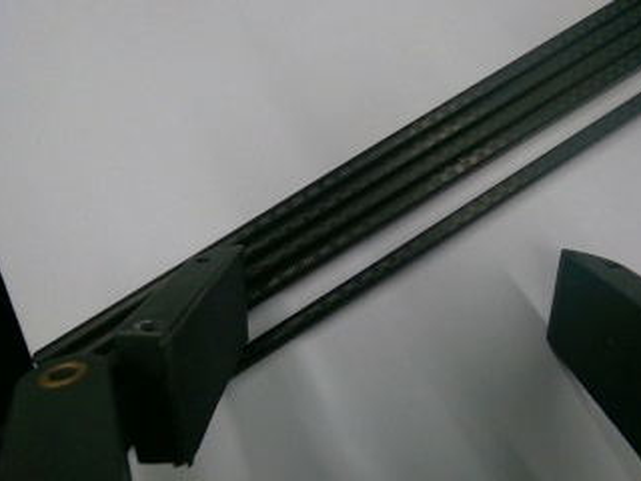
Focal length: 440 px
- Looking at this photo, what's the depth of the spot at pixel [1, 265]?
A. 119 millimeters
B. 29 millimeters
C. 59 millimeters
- A.
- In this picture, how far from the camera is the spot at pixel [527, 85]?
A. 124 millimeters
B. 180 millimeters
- A.
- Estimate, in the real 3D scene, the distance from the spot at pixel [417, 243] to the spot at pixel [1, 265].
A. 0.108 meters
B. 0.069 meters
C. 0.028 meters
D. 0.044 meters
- A.
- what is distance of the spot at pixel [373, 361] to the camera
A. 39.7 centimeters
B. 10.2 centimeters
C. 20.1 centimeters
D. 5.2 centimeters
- B.
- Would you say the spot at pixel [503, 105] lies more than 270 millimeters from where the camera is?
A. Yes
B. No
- B.
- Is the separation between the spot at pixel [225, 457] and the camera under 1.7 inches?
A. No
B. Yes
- A.
